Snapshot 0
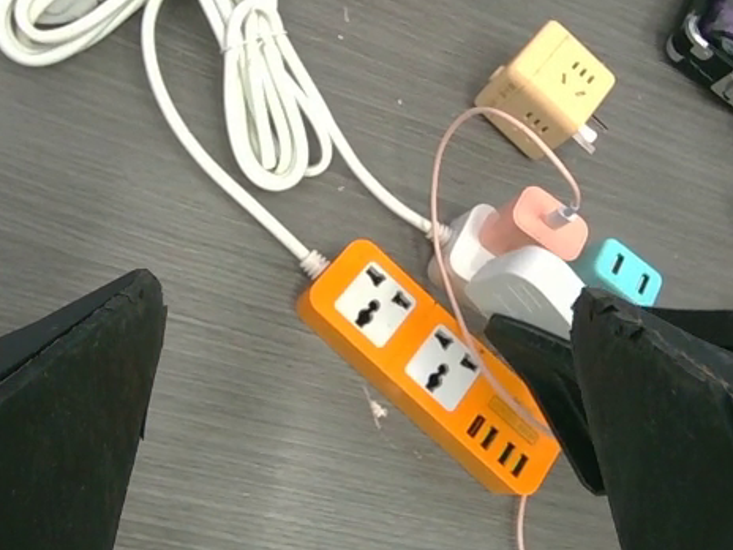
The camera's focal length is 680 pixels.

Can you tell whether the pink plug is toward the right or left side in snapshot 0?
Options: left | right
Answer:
right
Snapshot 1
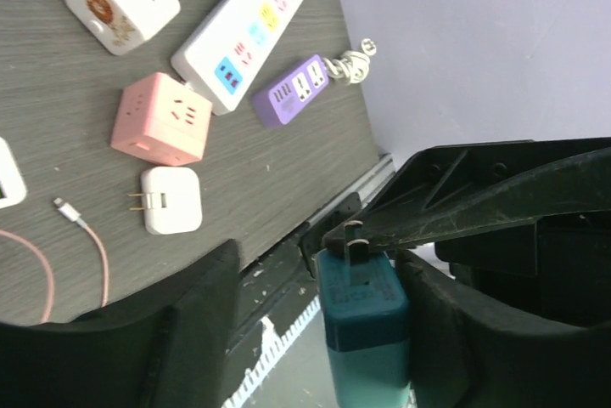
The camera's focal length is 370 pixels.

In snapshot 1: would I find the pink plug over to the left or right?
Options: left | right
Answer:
left
